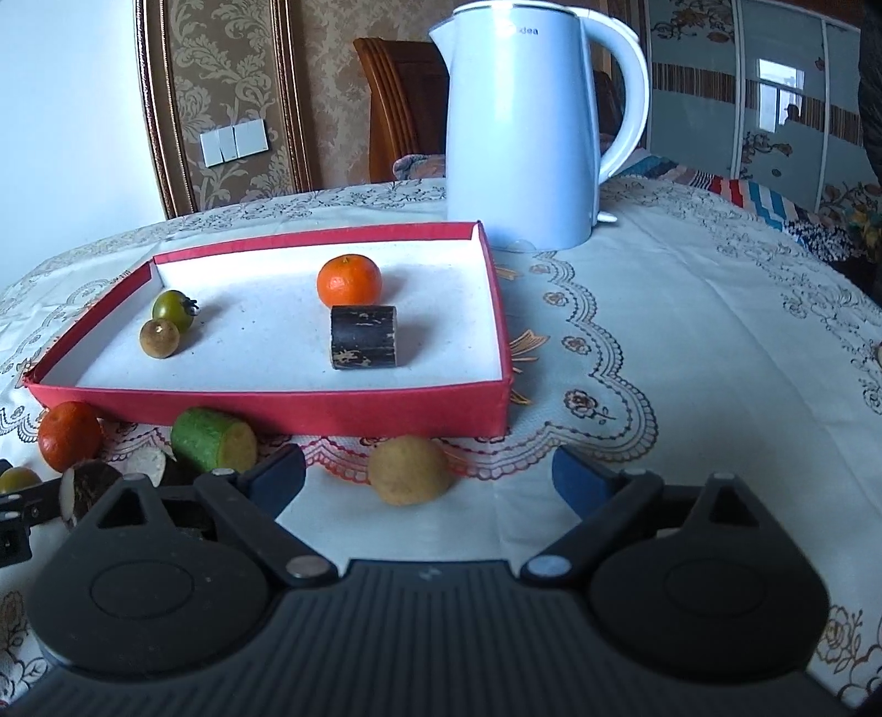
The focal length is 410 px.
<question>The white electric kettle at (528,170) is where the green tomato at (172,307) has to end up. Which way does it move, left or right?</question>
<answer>Right.</answer>
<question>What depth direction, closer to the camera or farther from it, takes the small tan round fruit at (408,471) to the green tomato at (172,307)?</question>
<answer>Farther.</answer>
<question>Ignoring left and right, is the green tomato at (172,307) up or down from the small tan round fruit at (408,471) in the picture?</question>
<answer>Up.</answer>
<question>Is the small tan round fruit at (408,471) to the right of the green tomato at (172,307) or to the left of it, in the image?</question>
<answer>Right.</answer>
